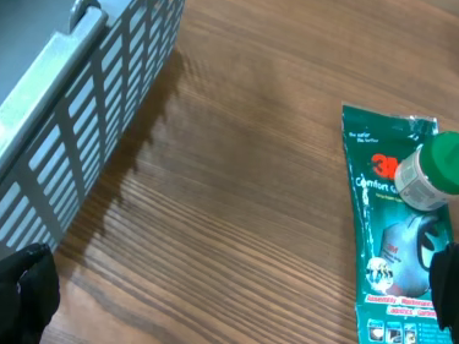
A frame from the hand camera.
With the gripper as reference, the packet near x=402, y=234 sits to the right.
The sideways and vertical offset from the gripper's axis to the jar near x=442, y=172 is 199 mm right and 152 mm down.
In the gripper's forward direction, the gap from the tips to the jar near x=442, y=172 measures 276 mm.
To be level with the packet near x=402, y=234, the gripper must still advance 278 mm.
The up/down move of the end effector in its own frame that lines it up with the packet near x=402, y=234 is 237 mm down.
